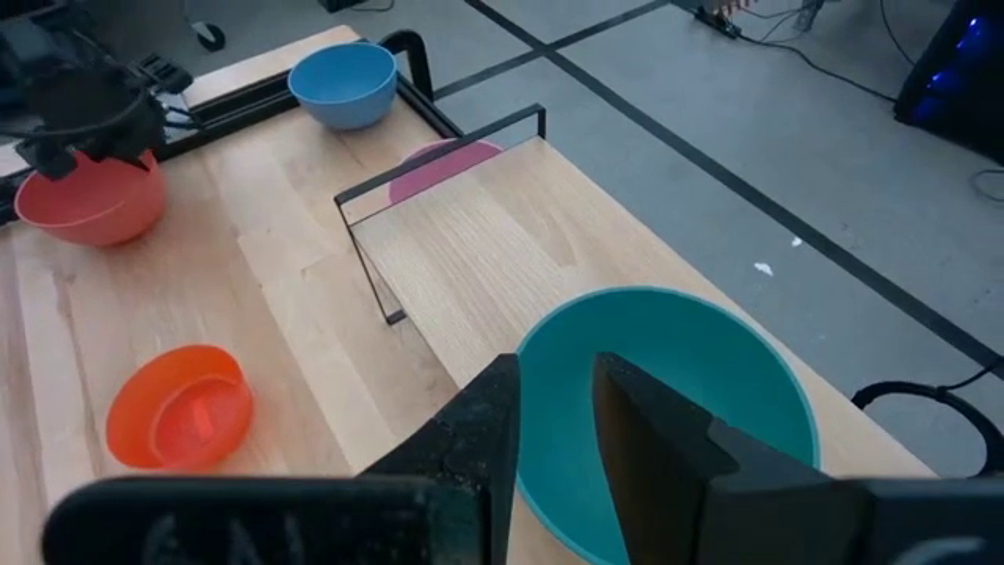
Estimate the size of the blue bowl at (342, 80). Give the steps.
Physical span ~ 14.7 cm
Edge pixels: (289, 86), (396, 86)
Span in pixels = 396 - 289 = 107 px
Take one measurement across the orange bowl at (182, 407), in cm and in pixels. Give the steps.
Physical span ~ 12.2 cm
Edge pixels: (112, 408), (251, 408)
Span in pixels = 251 - 112 = 139 px
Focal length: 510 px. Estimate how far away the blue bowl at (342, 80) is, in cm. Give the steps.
Depth = focal length * physical span / span in pixels = 510 * 14.7 / 107 = 70.1 cm
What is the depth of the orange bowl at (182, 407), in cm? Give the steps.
Depth = focal length * physical span / span in pixels = 510 * 12.2 / 139 = 44.8 cm
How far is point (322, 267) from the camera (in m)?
0.592
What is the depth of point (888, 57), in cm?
219.4
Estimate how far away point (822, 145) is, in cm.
190.0
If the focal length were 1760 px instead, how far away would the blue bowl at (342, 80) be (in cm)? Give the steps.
Depth = focal length * physical span / span in pixels = 1760 * 14.7 / 107 = 241.8 cm
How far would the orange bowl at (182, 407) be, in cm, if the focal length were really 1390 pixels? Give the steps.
Depth = focal length * physical span / span in pixels = 1390 * 12.2 / 139 = 122.0 cm
